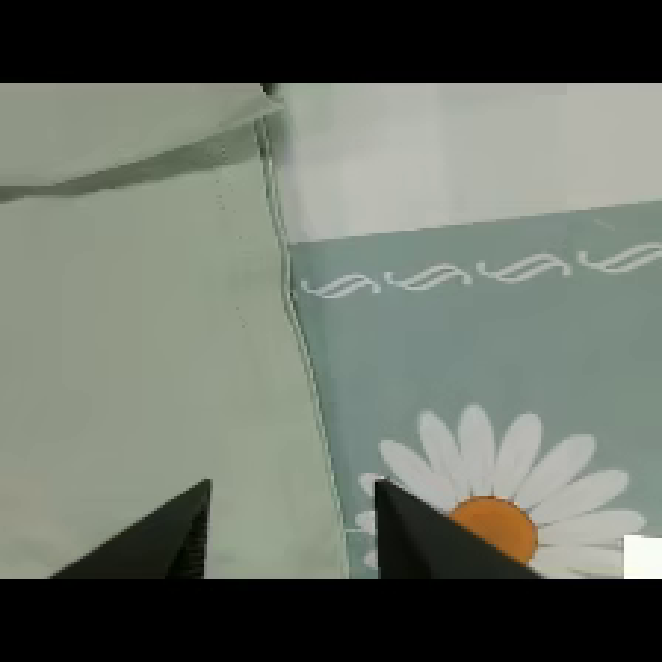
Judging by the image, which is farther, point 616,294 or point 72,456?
point 72,456

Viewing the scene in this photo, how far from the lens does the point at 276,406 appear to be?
0.321m

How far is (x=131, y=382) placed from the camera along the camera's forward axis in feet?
1.130

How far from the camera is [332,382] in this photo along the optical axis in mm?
308

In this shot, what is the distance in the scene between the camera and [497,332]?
0.916ft

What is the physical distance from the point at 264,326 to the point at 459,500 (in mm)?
119

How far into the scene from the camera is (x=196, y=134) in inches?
11.32

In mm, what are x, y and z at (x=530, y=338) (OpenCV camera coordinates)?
(99, -12, 276)

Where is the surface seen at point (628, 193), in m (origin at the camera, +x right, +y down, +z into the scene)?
(0.125, -0.064, 0.249)

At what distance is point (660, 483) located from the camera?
27.9cm

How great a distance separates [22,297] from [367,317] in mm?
180

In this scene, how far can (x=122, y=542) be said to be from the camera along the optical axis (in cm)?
14.7

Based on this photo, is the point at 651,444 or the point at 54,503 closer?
the point at 651,444

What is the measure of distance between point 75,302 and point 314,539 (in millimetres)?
167

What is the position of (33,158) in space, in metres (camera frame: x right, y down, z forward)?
(-0.118, -0.098, 0.316)

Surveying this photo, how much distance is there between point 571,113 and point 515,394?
0.363ft

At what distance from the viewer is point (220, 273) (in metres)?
0.308

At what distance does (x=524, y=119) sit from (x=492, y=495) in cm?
15.7

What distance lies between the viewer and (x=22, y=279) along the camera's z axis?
0.344 m

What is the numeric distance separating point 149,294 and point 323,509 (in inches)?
5.24
